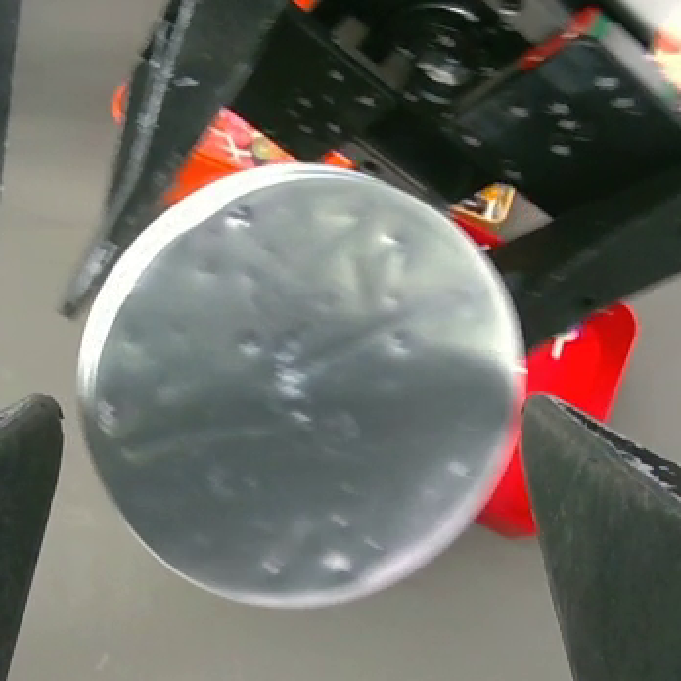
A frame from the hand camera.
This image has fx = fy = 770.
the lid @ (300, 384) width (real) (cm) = 8.3
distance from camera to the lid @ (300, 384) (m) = 0.143
